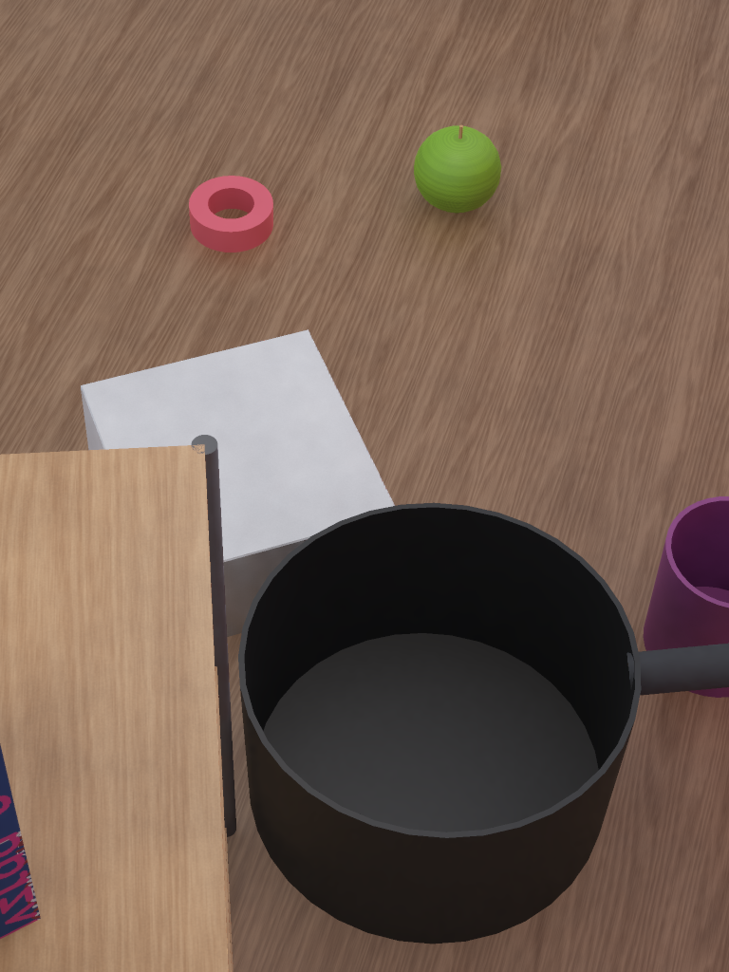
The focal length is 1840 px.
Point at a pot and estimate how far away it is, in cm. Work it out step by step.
Position in the image: (440, 717)
Opposite edges: (326, 911), (555, 538)
Apparent span = sqrt((555 - 326)**2 + (911 - 538)**2) = 438 px
Real span ~ 22.6 cm
Depth = focal length * real span / apparent span = 1840 * 22.6 / 438 = 94.9 cm
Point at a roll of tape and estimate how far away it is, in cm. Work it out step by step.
Position in the image: (234, 229)
Opposite edges: (190, 214), (272, 214)
Apparent span = 272 - 190 = 82 px
Real span ~ 5.7 cm
Depth = focal length * real span / apparent span = 1840 * 5.7 / 82 = 127.9 cm
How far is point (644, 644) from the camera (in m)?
1.061
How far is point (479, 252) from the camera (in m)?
1.268
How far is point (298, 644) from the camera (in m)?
1.009
